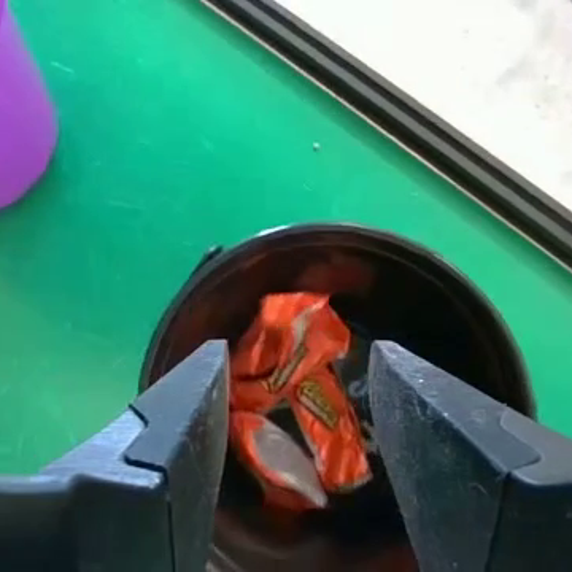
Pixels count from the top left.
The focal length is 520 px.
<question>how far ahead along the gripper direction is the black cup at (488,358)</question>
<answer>Projected onto the approach axis, the distance from the fingertips to the black cup at (488,358) comes to 8.7cm.</answer>
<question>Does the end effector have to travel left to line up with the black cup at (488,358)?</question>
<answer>no</answer>
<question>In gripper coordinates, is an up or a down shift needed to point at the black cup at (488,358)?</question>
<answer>To aim directly at the black cup at (488,358), the end effector must shift, in its own frame, down.</answer>
